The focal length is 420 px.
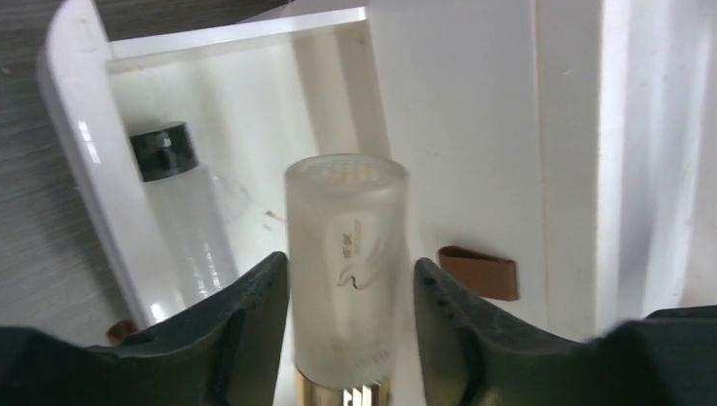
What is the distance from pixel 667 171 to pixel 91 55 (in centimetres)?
25.7

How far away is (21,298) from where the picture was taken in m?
0.24

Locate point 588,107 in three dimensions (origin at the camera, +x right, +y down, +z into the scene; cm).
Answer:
(7.1, -3.0, 13.1)

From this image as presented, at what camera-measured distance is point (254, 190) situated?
24.1 centimetres

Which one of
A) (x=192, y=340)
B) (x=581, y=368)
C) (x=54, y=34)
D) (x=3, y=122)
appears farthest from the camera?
(x=3, y=122)

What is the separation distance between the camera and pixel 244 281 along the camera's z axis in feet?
0.36

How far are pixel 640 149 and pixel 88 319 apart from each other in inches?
12.58

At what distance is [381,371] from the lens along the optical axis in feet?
0.44

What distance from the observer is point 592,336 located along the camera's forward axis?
158 mm

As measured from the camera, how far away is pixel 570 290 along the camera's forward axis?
156 mm

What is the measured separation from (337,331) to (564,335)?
96 millimetres

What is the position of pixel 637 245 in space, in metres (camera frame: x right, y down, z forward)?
(0.135, 0.021, 0.202)

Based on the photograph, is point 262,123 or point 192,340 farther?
point 262,123

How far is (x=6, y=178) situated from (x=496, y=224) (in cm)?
25.6

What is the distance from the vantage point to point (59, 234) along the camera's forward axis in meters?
0.25

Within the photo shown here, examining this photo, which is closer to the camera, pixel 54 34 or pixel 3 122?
pixel 54 34

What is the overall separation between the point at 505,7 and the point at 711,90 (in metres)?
0.18

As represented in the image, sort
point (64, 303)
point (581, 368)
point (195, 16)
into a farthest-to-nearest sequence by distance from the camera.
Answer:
point (195, 16)
point (64, 303)
point (581, 368)

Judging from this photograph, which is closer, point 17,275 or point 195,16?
point 17,275

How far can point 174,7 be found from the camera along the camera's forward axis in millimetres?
271

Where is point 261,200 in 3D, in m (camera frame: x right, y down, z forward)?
(-0.056, -0.002, 0.244)

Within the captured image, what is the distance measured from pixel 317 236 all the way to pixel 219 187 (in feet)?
0.42

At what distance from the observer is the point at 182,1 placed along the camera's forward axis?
0.896 ft
